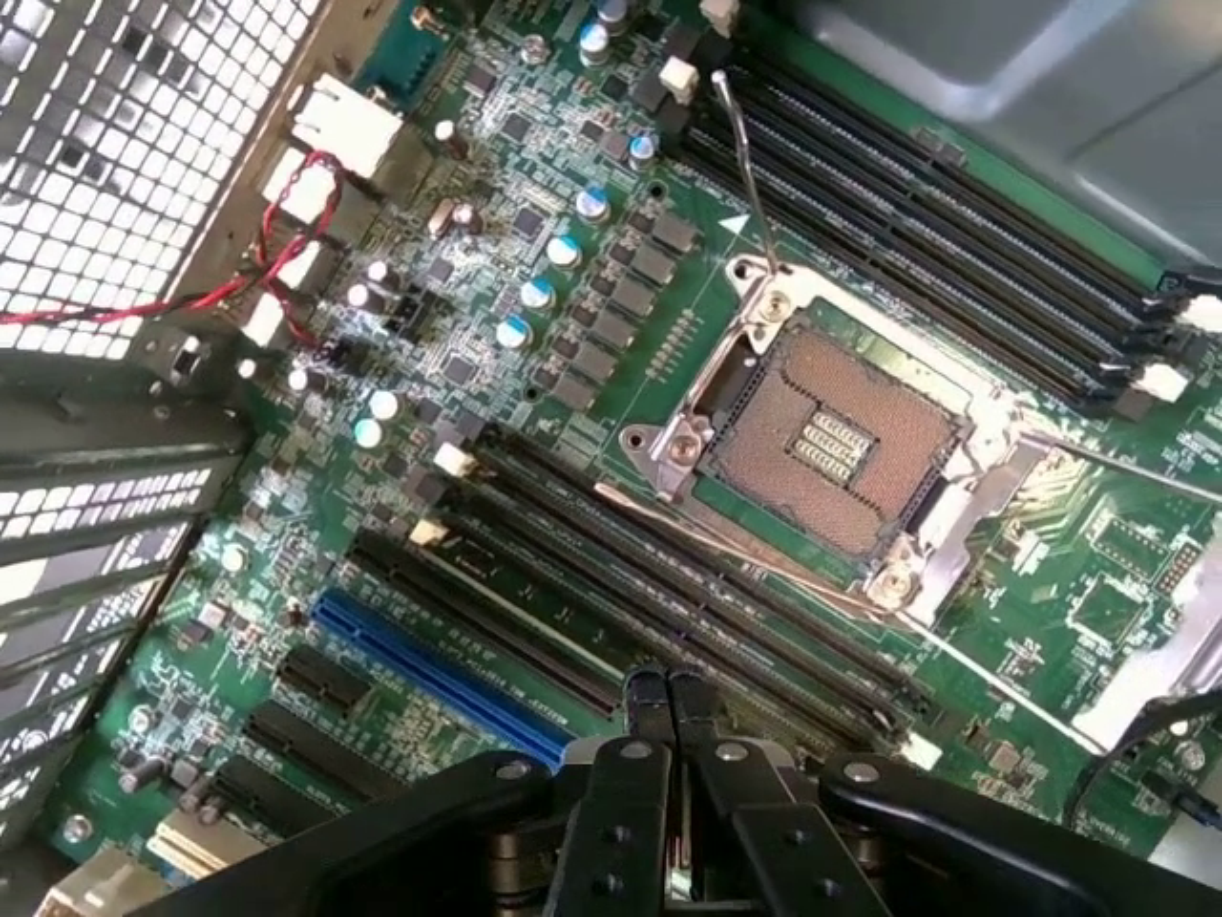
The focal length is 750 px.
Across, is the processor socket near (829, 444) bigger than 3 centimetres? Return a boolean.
true

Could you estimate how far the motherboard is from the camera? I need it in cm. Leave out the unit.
21.5

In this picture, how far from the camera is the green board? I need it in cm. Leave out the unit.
21.0

